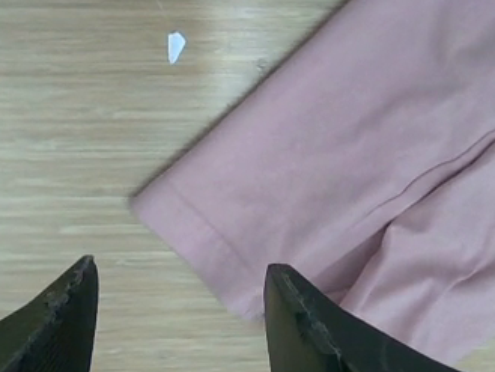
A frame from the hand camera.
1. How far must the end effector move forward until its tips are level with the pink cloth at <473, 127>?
16.3 centimeters
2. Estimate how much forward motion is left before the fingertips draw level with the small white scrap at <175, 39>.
18.2 centimeters
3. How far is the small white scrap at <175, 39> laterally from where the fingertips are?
0.7 centimeters left
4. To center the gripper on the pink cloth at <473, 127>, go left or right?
right
